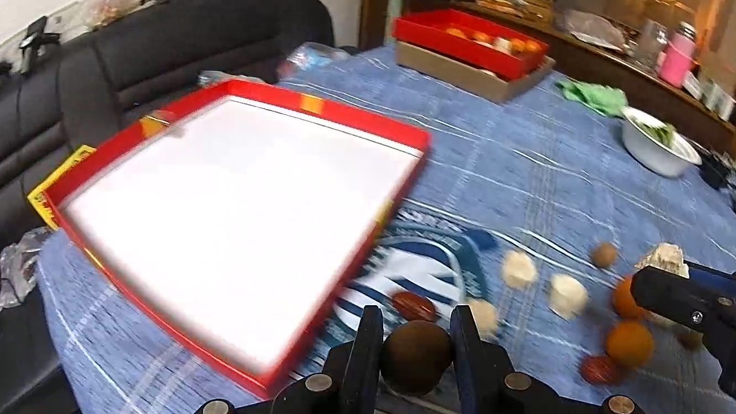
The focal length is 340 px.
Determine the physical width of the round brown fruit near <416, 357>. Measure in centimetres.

2.2 cm

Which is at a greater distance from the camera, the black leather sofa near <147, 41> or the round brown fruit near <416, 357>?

the black leather sofa

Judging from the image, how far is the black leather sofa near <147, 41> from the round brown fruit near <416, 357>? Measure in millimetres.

1181 mm

